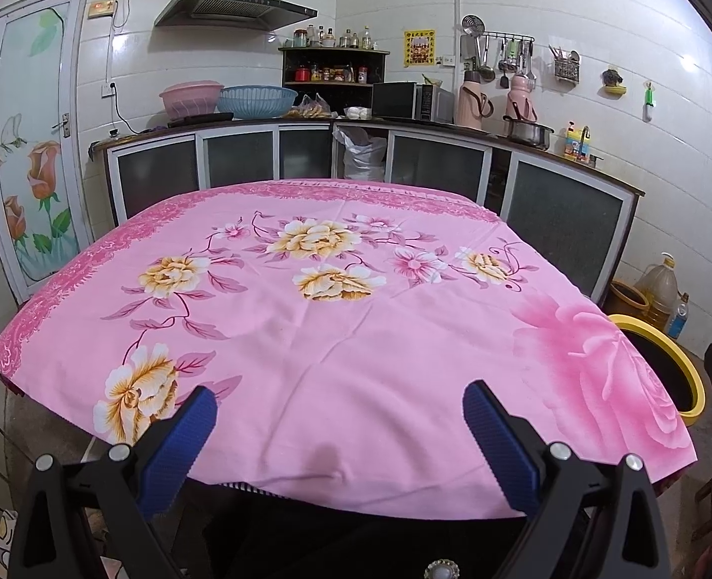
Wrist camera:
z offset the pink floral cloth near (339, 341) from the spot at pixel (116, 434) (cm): 10
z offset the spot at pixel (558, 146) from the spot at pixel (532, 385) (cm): 120
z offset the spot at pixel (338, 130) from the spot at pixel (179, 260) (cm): 142
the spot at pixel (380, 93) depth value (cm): 171
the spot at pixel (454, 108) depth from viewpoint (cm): 168
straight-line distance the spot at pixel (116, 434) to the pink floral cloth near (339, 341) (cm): 19
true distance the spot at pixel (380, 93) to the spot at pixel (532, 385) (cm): 203
